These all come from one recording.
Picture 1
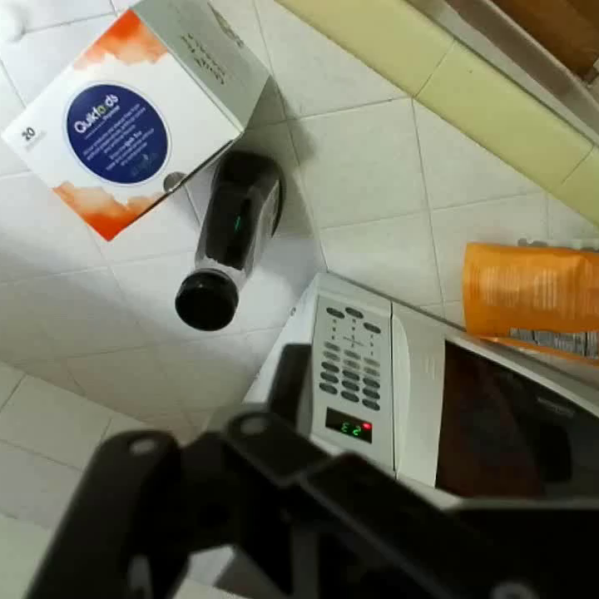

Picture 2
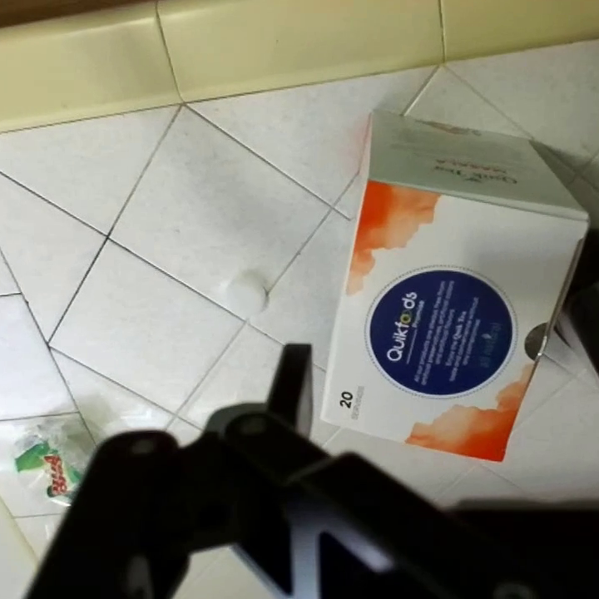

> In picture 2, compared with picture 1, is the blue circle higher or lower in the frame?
lower
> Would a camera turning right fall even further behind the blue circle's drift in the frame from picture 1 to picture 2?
no
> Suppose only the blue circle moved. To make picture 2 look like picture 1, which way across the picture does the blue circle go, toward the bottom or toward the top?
toward the top
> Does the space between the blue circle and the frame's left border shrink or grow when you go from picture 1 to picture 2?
grow
